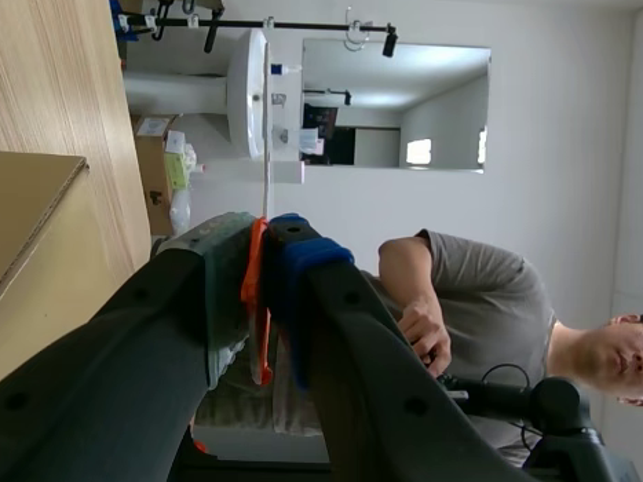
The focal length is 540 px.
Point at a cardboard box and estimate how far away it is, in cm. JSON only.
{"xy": [149, 128], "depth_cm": 211.0}
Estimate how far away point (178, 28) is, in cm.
233.4
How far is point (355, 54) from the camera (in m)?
2.48
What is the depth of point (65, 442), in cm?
6.1
